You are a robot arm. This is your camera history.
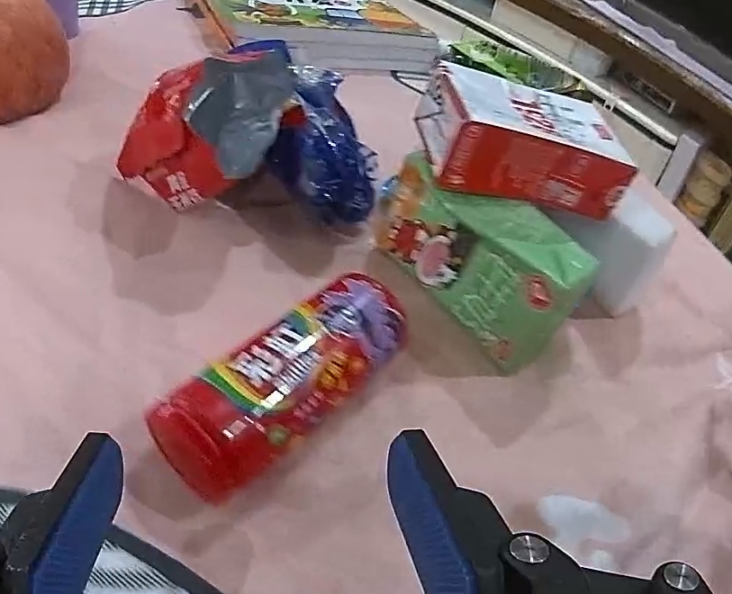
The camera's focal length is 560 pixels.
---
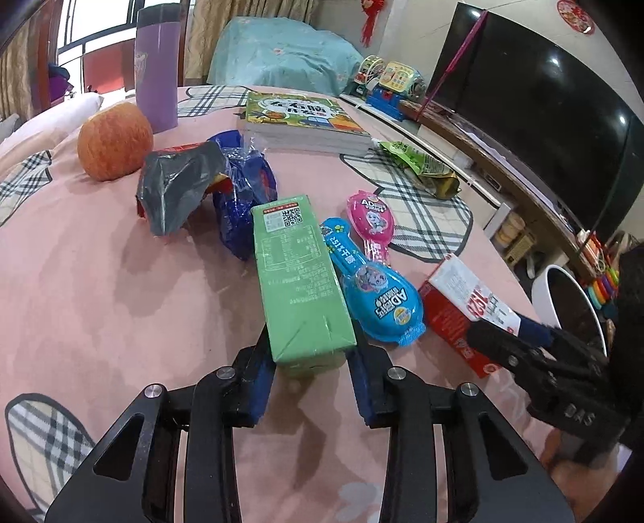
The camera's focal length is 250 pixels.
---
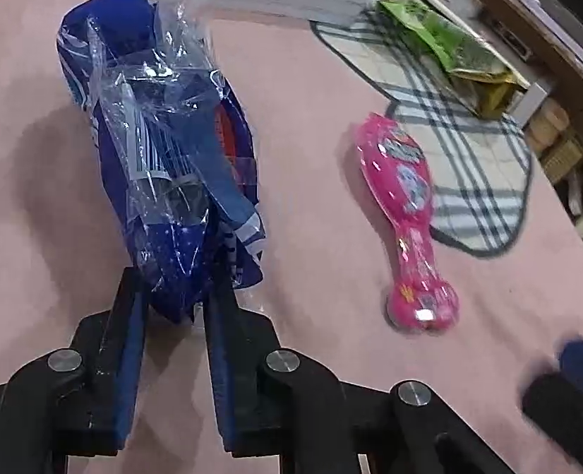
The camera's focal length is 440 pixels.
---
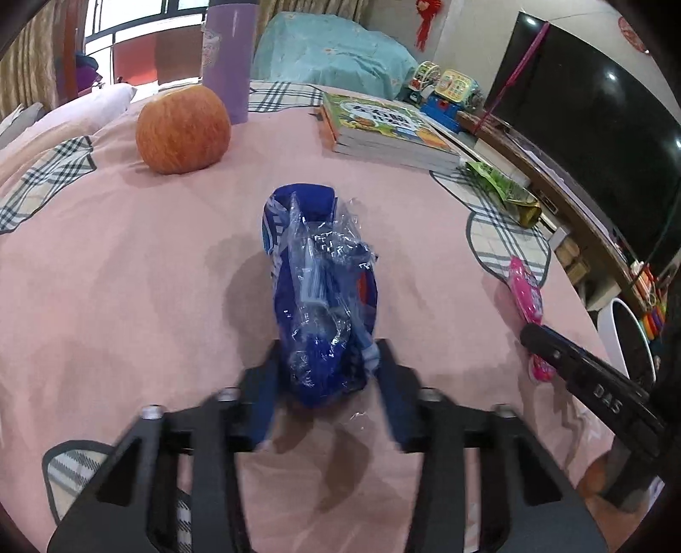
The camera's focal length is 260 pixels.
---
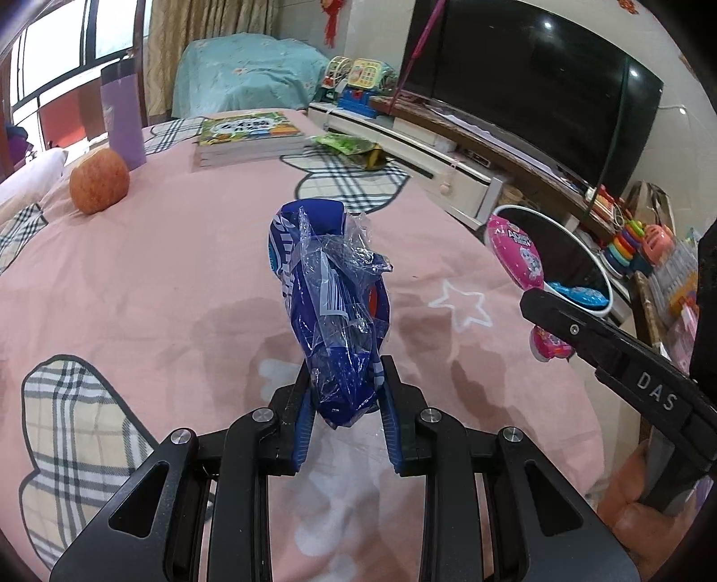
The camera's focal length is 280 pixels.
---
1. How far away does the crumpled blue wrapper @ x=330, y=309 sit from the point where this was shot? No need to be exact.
The crumpled blue wrapper @ x=330, y=309 sits about 98 millimeters away.
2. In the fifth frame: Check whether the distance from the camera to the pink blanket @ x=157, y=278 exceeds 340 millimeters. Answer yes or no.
No.
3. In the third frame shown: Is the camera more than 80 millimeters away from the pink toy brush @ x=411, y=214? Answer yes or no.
Yes.
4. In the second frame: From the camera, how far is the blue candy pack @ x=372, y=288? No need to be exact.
147 millimeters.
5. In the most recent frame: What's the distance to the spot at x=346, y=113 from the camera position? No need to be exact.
It's roughly 1278 millimeters from the lens.
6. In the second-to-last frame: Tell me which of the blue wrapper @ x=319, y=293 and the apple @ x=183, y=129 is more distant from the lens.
The apple lies farther out.
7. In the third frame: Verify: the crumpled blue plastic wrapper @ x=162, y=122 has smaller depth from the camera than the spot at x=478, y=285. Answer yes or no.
Yes.
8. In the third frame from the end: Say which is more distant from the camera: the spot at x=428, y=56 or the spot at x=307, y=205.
The spot at x=428, y=56, it's more distant.
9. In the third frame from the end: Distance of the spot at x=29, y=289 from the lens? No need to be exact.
112 millimeters.
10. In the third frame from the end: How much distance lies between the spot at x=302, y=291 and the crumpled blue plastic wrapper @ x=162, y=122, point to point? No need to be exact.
Approximately 79 millimeters.
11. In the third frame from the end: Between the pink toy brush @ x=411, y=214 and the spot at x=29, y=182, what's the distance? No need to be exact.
It comes to 152 millimeters.
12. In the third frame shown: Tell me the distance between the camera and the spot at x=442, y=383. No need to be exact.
The depth is 161 millimeters.
